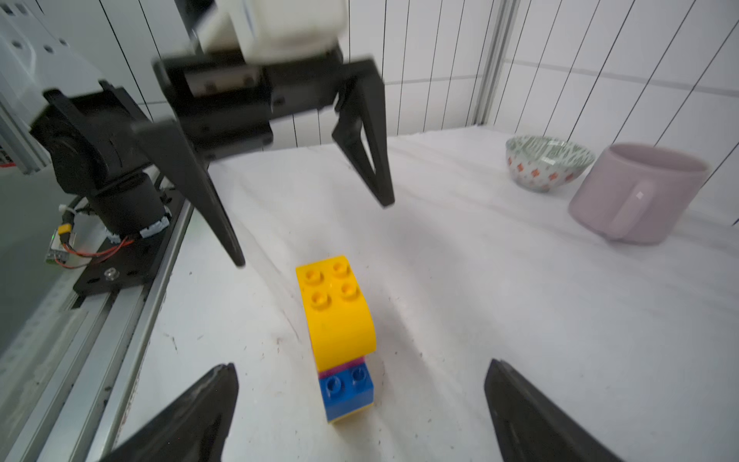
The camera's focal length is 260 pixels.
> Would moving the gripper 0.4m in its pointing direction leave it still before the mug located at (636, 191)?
no
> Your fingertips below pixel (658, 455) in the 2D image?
no
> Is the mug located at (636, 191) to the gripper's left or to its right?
right
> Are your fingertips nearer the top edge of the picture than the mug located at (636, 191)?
no
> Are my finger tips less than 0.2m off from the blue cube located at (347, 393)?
yes
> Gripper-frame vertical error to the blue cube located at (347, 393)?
0.066m down
